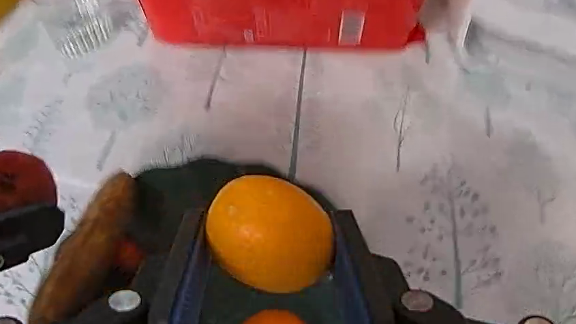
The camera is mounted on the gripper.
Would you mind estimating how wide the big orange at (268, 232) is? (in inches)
approximately 1.4 inches
